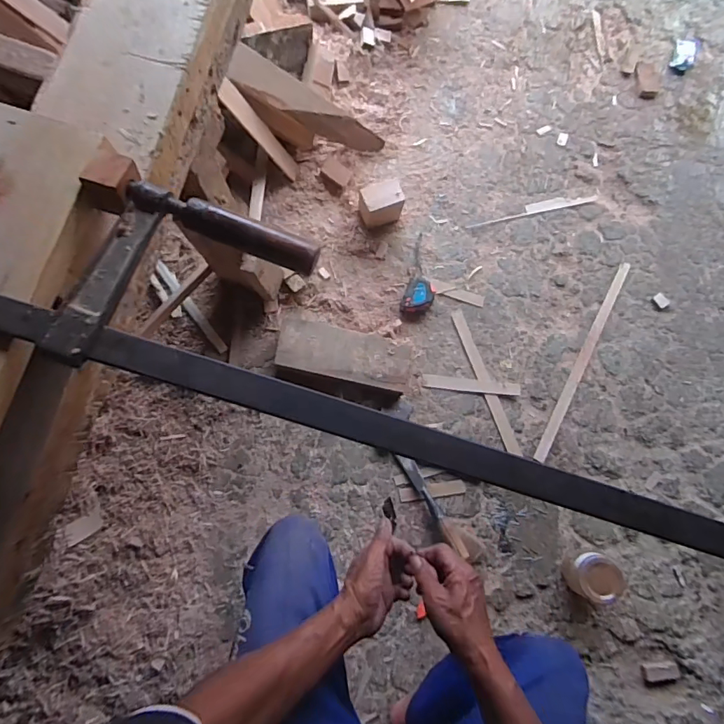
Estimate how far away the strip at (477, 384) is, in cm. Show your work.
Endpoints: (422, 381), (521, 392)
Real size ~ 24.3 cm
Size in pixels = sqrt((521 - 422)**2 + (392 - 381)**2) = 100 px
Focal length ~ 480 px
Distance = focal length * real size / size in pixels = 480 * 24.3 / 100 = 116.6 cm
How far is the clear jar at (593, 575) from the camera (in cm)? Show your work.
Endpoints: (563, 577), (624, 577)
Real size ~ 13.3 cm
Size in pixels = 624 - 563 = 61 px
Distance = focal length * real size / size in pixels = 480 * 13.3 / 61 = 104.7 cm
